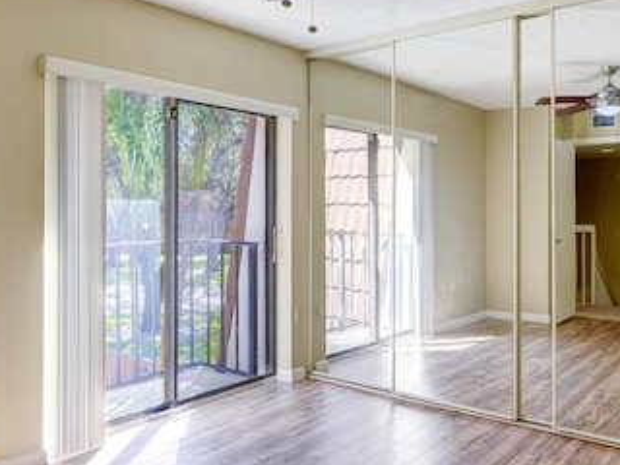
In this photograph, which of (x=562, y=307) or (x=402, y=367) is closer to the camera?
(x=562, y=307)

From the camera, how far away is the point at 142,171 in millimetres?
3612

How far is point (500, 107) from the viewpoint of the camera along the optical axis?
3.79 metres

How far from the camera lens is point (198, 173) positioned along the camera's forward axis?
3921 millimetres

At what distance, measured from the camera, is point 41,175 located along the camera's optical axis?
2941 millimetres

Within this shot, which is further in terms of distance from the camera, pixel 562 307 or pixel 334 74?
pixel 334 74

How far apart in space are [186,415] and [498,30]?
9.98 ft

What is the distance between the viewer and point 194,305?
4.00 meters

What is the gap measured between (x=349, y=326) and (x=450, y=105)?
178 centimetres

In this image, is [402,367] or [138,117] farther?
[402,367]

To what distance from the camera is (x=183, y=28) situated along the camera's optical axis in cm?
364

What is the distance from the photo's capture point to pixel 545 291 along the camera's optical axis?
360 centimetres

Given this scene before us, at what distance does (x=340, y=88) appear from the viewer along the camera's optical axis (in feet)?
14.8

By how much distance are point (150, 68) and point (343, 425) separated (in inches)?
94.2

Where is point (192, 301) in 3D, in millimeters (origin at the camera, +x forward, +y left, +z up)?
(3979, 784, -452)

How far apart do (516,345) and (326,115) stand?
211 cm

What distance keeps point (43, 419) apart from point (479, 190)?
2902mm

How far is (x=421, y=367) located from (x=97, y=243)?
91.5 inches

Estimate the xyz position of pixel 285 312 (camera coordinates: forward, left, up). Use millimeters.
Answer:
(4422, 183, -583)

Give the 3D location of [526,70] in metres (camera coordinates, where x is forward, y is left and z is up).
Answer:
(3.60, -1.30, 0.98)

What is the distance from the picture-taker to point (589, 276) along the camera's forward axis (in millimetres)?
3514
